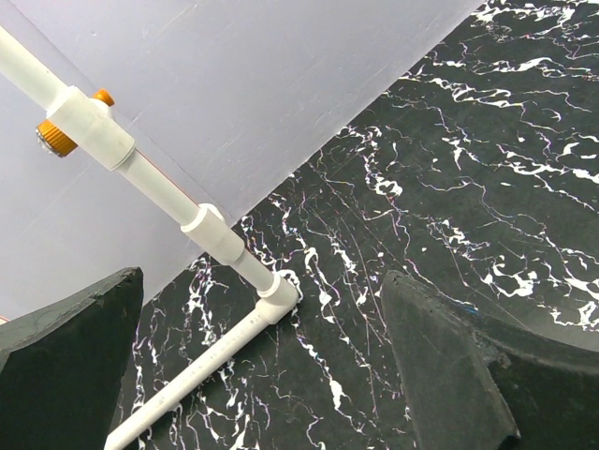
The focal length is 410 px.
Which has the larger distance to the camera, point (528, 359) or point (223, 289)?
point (223, 289)
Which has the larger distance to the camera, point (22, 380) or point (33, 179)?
point (33, 179)
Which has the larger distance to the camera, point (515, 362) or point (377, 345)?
point (377, 345)
